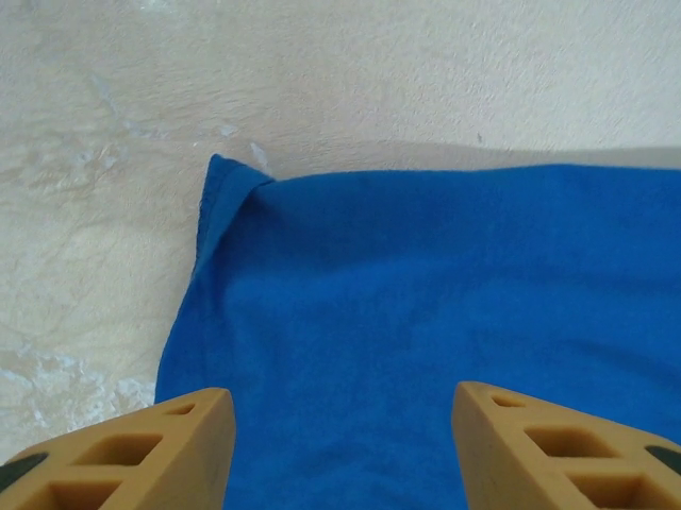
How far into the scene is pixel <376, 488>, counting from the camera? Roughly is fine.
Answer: ~15 cm
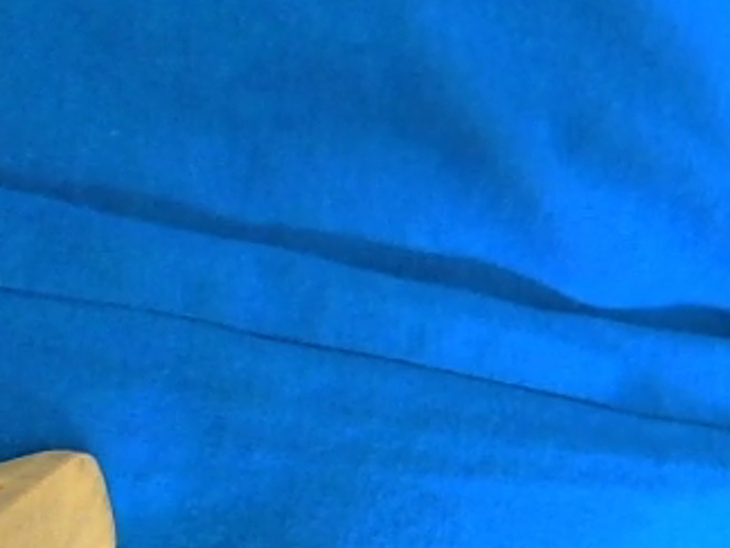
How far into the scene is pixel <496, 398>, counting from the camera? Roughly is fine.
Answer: ~12 cm
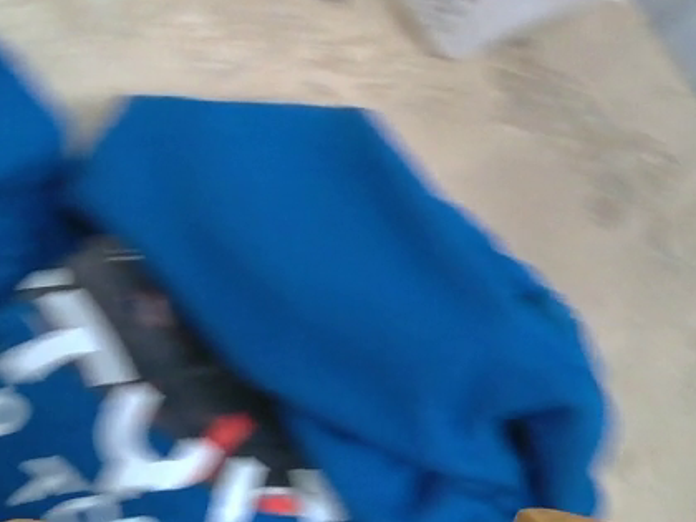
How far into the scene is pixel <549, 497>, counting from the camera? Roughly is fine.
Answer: ~22 cm
